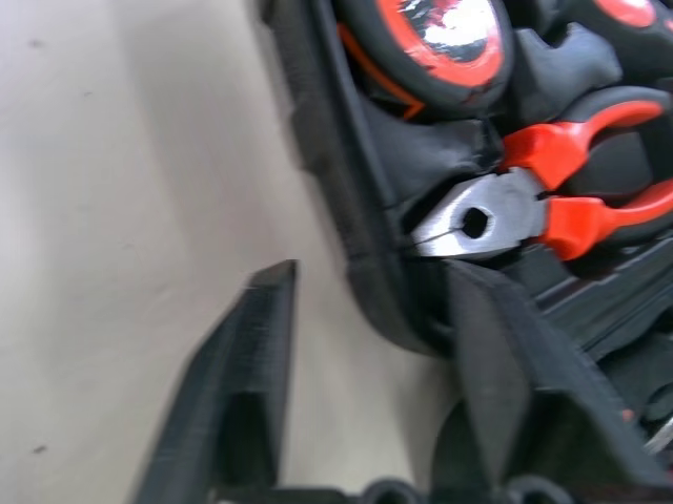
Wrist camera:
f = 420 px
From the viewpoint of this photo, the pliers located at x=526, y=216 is 0.116 m away.
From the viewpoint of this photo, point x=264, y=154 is 0.112 m away.
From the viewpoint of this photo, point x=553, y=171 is 0.121 m away.
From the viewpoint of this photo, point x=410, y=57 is 0.104 m away.
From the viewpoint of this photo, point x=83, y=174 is 0.093 m away.
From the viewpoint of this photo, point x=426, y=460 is 0.120 m away.
